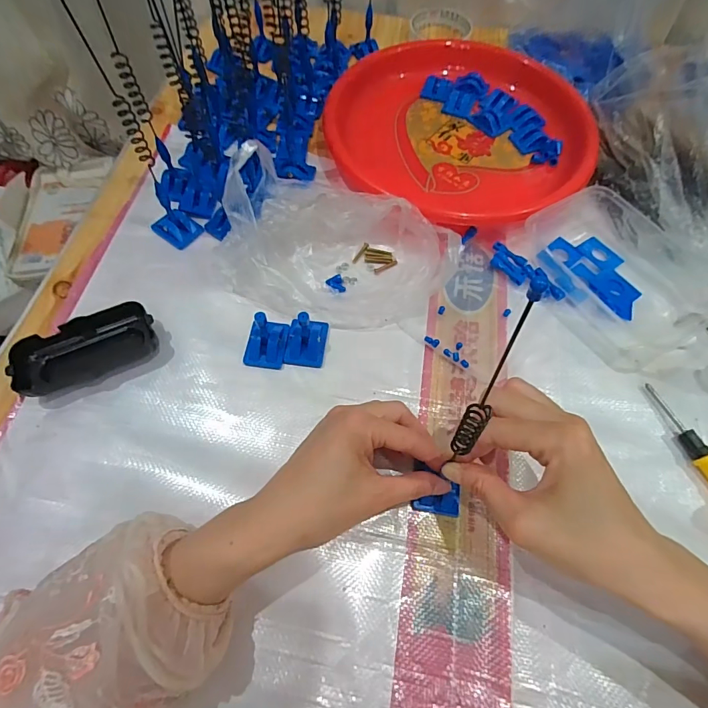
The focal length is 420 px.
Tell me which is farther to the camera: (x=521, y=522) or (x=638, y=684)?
(x=638, y=684)

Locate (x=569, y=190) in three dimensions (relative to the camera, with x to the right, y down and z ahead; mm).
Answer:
(233, -176, 458)

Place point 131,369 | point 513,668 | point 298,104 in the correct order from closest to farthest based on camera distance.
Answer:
point 513,668 → point 131,369 → point 298,104

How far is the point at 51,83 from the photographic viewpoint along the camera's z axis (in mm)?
844

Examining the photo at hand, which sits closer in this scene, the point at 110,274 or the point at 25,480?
the point at 25,480

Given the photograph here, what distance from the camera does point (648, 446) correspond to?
349 millimetres

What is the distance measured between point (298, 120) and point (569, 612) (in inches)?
21.85

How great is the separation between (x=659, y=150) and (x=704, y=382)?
0.227 meters

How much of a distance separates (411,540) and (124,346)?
0.289m

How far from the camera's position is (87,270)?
417 mm

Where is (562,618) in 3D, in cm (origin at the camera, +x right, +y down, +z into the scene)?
(14.3, 18.1, 29.1)

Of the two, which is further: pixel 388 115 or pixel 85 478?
pixel 388 115

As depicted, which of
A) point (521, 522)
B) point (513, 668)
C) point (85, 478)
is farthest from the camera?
point (85, 478)

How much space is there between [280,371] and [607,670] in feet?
1.040

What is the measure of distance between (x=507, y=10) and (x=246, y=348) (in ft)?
2.104

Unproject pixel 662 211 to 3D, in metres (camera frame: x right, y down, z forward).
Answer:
(0.305, -0.140, 0.420)

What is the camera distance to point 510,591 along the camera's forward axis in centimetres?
29.5

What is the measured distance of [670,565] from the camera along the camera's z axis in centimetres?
22.7

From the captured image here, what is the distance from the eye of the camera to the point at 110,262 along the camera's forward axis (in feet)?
1.382

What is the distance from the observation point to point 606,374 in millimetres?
375

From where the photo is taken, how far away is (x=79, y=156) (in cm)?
97.7

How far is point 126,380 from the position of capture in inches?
14.51

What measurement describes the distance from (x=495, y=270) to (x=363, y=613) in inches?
12.76
